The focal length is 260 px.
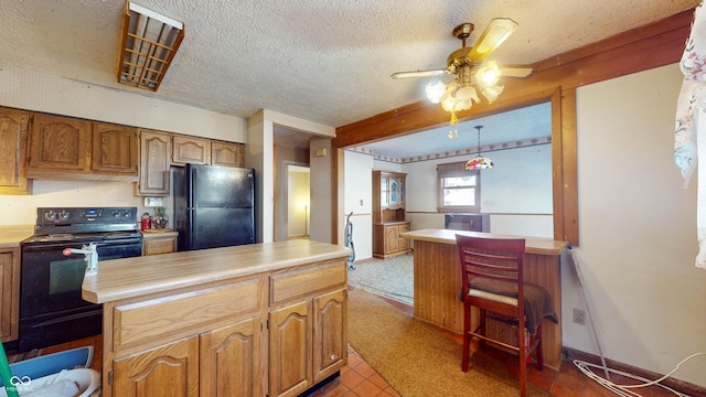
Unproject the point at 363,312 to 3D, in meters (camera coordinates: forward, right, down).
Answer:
(2.92, 0.12, 1.28)

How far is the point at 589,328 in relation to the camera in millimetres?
2014

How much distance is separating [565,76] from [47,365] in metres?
3.91

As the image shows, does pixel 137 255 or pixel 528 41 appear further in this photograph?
pixel 137 255

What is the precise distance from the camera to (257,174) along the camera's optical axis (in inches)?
136

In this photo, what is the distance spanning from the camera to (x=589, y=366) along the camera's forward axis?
197 cm

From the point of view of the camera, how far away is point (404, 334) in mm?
2457

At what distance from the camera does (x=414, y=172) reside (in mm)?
6992

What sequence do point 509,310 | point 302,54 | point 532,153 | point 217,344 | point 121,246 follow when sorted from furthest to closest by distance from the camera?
point 532,153 → point 121,246 → point 302,54 → point 509,310 → point 217,344

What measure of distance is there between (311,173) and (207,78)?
2335 millimetres

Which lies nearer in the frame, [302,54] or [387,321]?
[302,54]

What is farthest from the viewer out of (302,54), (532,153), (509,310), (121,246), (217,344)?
(532,153)

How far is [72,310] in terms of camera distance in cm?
235

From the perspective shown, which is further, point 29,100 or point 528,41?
point 29,100

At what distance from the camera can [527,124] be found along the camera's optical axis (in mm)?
4242

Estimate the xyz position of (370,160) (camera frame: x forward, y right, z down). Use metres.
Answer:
(5.73, 0.38, -0.84)

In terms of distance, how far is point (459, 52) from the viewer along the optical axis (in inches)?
70.7

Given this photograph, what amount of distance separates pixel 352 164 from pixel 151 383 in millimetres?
4592

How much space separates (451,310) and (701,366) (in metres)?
1.54

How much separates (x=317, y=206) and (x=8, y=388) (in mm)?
3754

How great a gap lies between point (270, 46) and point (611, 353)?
11.5 ft

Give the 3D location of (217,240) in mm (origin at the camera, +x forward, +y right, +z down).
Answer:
(3068, -1593, 501)

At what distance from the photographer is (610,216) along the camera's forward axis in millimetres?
1983
